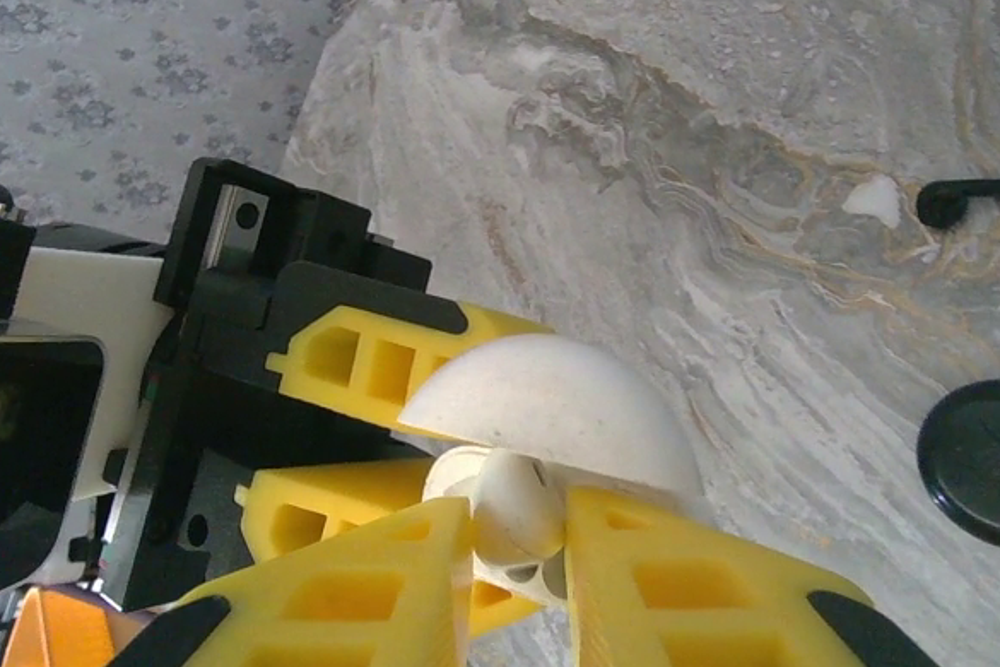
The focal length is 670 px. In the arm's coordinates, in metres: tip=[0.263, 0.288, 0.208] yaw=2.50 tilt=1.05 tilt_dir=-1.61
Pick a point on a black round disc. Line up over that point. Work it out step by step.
Black round disc: at (988, 433)
Going straight down, the gripper lands at: (517, 523)
Error right in the image ~ 0.027 m
Error up in the image ~ 0.021 m
Image right, in the arm's axes = (cos(yaw), sin(yaw)) = (cos(2.50), sin(2.50)) = (-0.801, 0.598)
Image up, in the arm's axes = (-sin(yaw), cos(yaw)) = (-0.598, -0.801)
Move = error right * image right + error up * image up = 0.027 * (-0.801, 0.598) + 0.021 * (-0.598, -0.801) = (-0.034, -0.001) m
New position = tip + move = (0.263, 0.288) + (-0.034, -0.001) = (0.229, 0.287) m
Length of the move = sqrt((-0.034)**2 + (-0.001)**2) = 0.034 m
Lined up already (within 0.02 m)? 0.034 >= 0.02, so no
